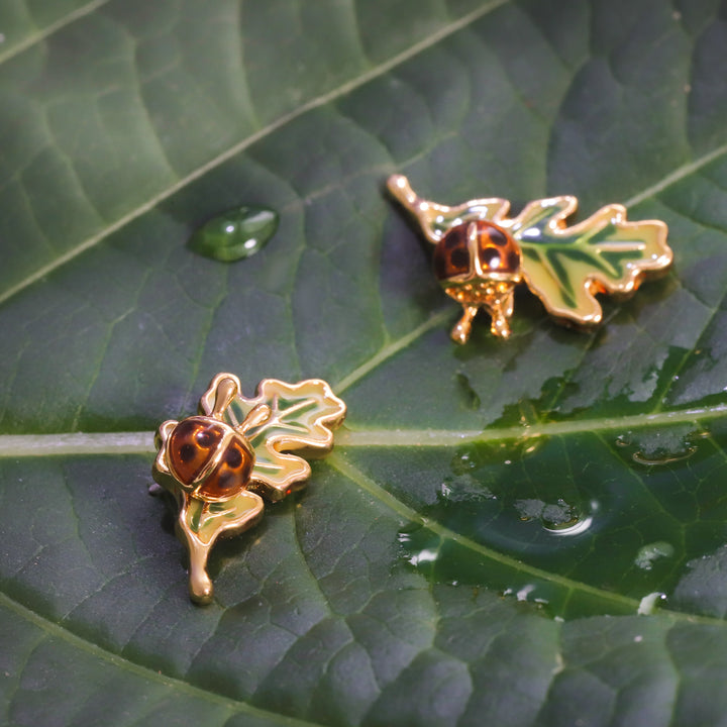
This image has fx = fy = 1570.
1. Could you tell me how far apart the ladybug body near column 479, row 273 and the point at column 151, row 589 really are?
I'd say 26 mm.
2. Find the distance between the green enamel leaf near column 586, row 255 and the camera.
97 mm, roughly.
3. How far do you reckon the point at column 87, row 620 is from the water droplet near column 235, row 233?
Best guess: 26 mm.
